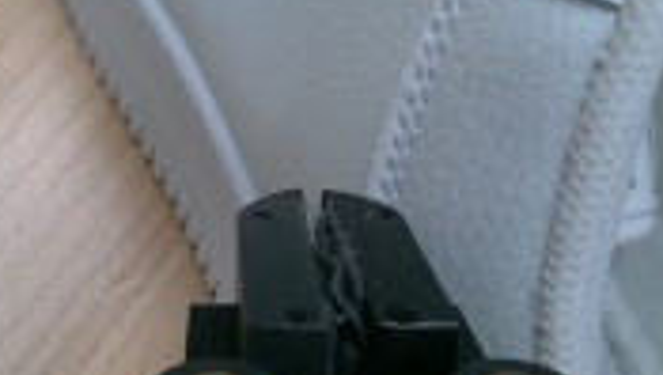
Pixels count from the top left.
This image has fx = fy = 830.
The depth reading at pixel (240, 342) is 79 mm.
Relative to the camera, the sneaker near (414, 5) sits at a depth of 105 mm.
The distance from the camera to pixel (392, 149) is 103 mm.
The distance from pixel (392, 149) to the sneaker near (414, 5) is 18 mm.
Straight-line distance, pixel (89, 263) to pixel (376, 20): 74 mm.
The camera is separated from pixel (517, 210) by 96 mm.
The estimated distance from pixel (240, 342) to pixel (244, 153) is 56 mm.
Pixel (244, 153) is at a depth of 131 mm.
